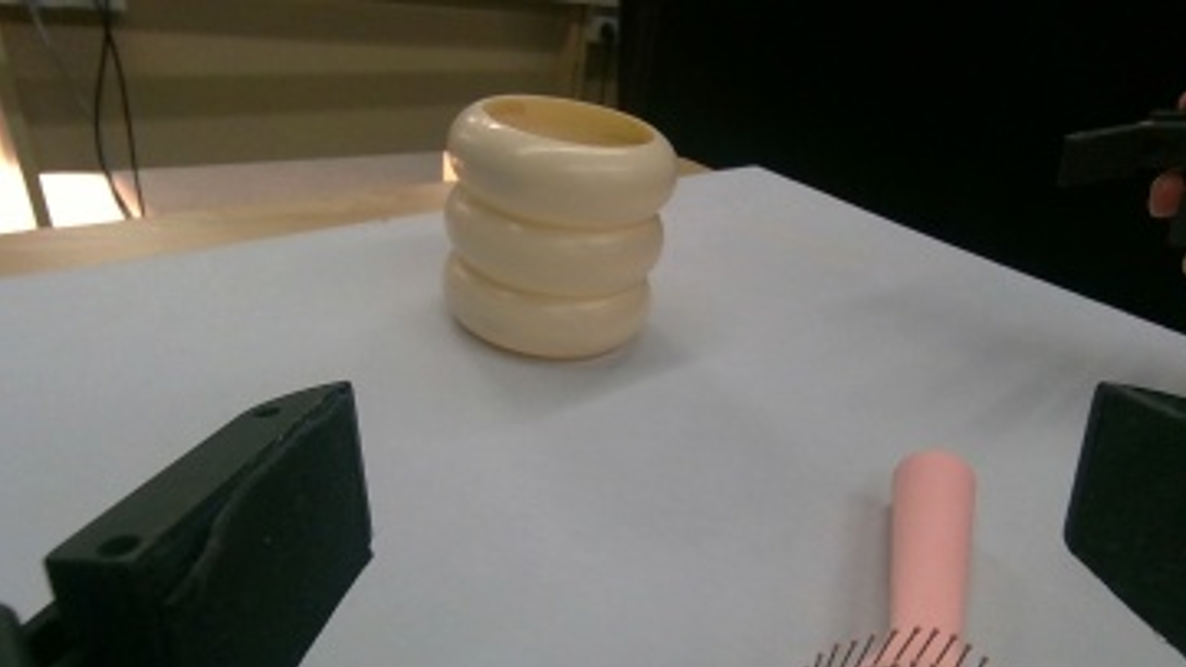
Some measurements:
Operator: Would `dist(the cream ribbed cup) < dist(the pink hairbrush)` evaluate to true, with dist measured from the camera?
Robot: no
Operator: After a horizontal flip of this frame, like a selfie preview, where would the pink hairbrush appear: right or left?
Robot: left
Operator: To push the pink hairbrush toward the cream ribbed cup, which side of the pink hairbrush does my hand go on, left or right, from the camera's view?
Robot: right
